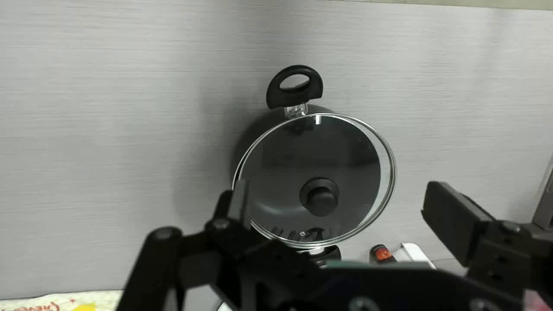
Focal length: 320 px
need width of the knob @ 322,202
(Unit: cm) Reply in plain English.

The true width of the knob @ 322,202 is 5.7 centimetres.

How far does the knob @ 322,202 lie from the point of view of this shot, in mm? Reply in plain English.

The camera sees the knob @ 322,202 at a depth of 464 millimetres.

